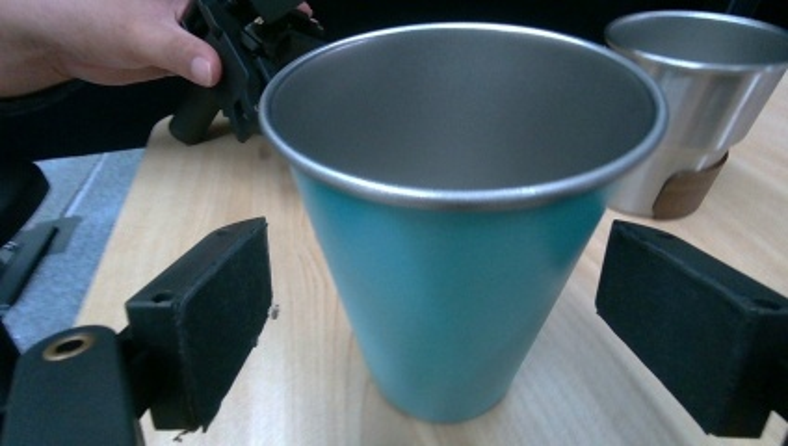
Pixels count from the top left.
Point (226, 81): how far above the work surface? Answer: 65 millimeters
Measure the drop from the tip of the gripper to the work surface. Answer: 70 millimeters
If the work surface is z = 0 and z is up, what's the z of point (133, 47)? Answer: 83 millimeters
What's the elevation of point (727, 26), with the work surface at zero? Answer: 81 millimeters
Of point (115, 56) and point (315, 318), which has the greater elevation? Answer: point (115, 56)
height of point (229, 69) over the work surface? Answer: 71 millimeters
